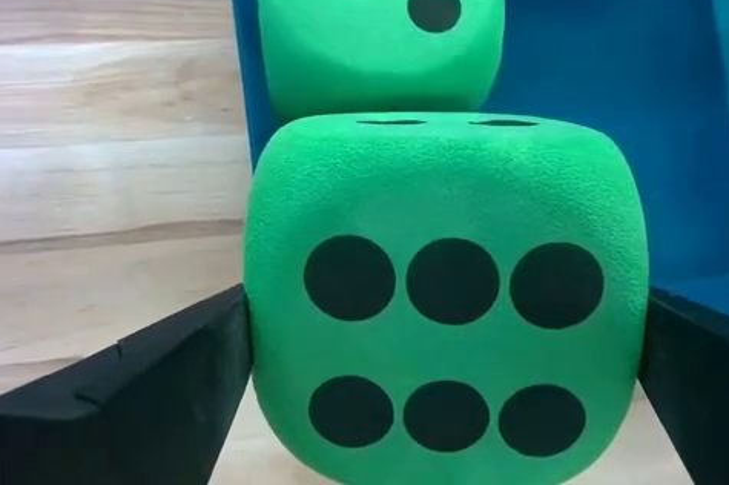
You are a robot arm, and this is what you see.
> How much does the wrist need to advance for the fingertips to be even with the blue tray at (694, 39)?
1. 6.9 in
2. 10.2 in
1
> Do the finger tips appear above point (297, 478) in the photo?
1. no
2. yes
2
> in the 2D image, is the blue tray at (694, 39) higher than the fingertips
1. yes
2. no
1
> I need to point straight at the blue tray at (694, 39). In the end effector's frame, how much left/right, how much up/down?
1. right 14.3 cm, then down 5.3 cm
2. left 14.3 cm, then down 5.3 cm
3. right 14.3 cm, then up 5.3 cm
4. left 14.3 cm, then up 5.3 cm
3
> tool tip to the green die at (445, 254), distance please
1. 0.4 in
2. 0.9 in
2
